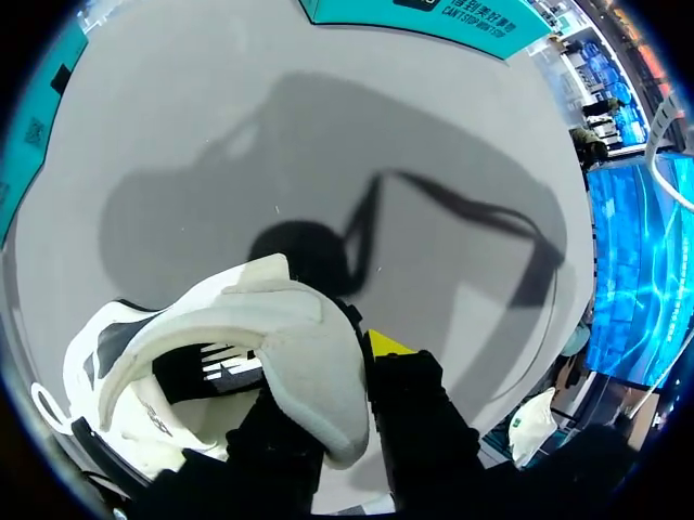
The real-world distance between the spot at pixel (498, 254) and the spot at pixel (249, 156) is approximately 0.256 m.
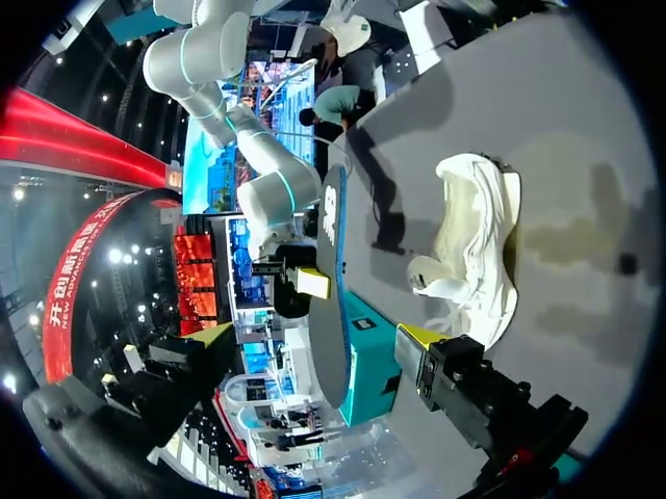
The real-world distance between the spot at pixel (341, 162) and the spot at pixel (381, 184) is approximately 0.310 m.
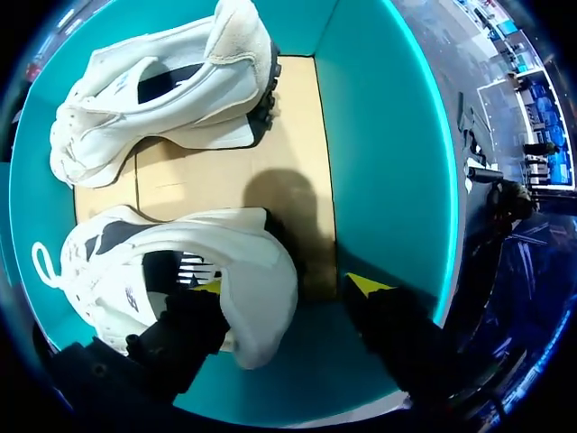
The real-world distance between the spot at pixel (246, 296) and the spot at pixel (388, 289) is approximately 0.069 m.
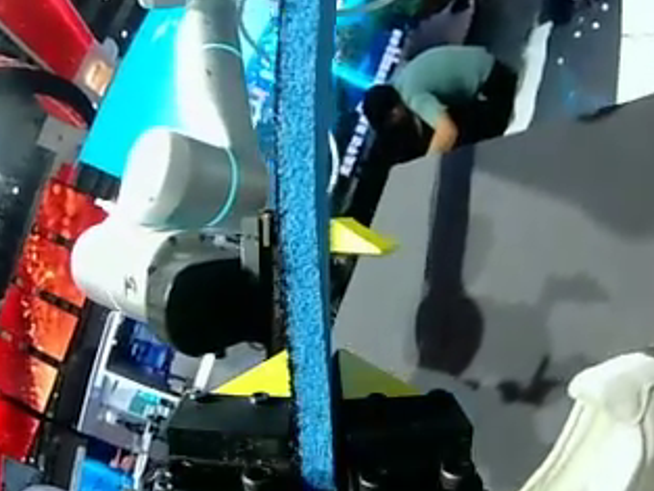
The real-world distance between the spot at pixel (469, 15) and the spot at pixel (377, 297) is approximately 2.657 m.
